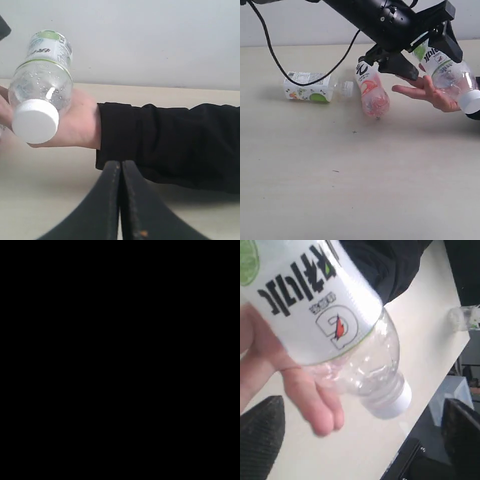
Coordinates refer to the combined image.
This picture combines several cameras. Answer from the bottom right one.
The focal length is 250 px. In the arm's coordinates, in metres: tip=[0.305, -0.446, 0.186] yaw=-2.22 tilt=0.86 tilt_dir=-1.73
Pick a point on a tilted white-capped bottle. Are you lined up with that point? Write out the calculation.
Tilted white-capped bottle: pixel (320, 305)
Where the gripper would land, going straight down: (308, 399)
Gap right in the image: about -0.022 m (as if seen from straight overhead; perspective puts the point's pixel right of the landing spot)
Gap up in the image: about 0.051 m
Image right, in the arm's axes = (cos(yaw), sin(yaw)) = (cos(-2.22), sin(-2.22)) = (-0.605, -0.797)
Image up, in the arm's axes = (-sin(yaw), cos(yaw)) = (0.797, -0.605)
Move = gap right * image right + gap up * image up = -0.022 * (-0.605, -0.797) + 0.051 * (0.797, -0.605) = (0.054, -0.013) m
Target = tip + move = (0.305, -0.446) + (0.054, -0.013) = (0.359, -0.459) m
Distance to move = sqrt(0.054^2 + (-0.013)^2) = 0.056 m
Lined up (within 0.02 m)? 0.056 >= 0.02, so no
